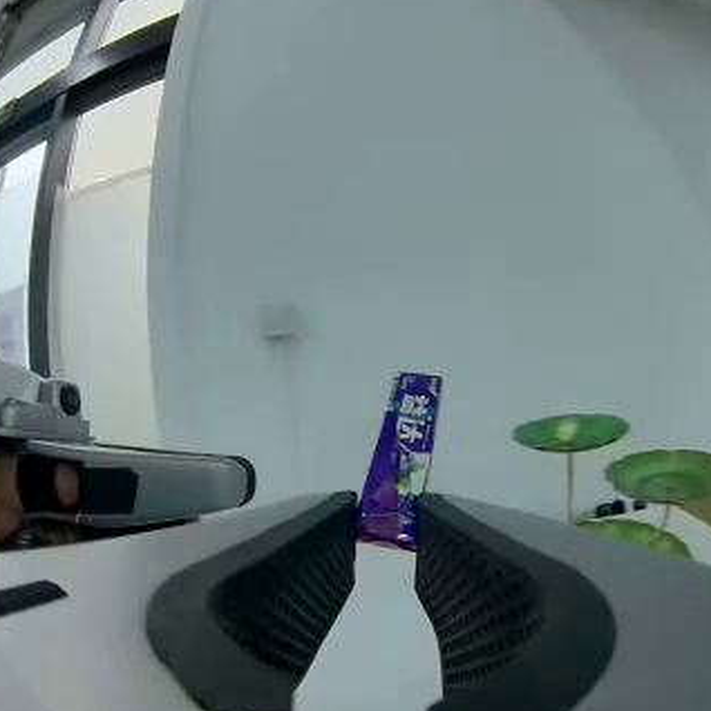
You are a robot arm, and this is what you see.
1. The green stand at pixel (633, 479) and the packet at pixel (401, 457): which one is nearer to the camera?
The packet.
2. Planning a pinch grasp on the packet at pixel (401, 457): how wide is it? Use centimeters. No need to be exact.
Approx. 2 cm.
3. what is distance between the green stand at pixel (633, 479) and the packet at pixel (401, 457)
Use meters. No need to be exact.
Approx. 0.53 m.
